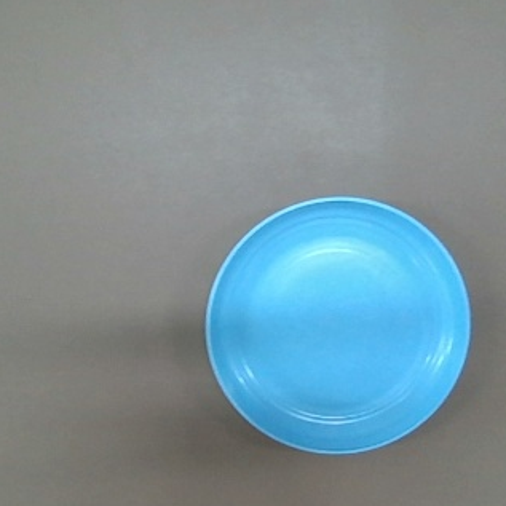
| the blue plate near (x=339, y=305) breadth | 19.6 cm |
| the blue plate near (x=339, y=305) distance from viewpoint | 47.9 cm |
